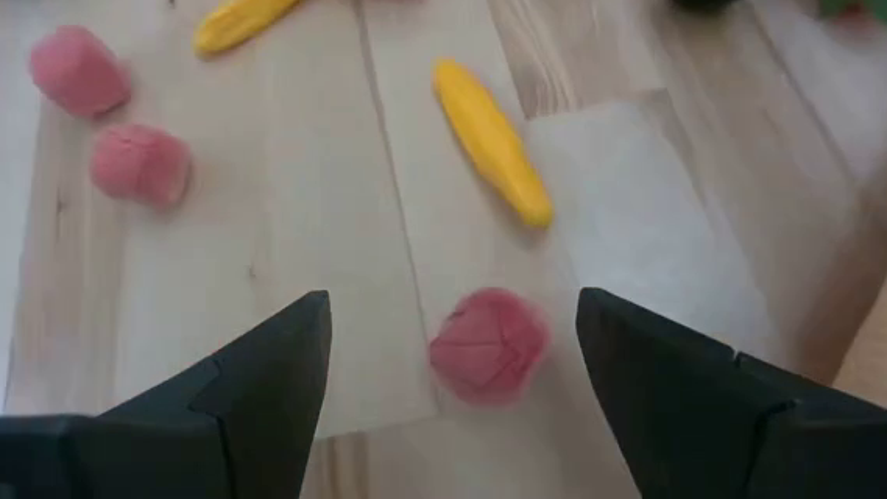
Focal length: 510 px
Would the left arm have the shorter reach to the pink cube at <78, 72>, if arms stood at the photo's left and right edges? Yes.
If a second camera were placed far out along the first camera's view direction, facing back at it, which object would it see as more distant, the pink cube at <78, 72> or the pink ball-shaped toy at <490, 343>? The pink ball-shaped toy.
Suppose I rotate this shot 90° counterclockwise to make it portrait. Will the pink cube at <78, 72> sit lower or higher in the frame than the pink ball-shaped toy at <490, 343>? Lower.
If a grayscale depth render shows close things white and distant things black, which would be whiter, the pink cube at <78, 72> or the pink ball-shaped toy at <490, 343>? The pink ball-shaped toy.
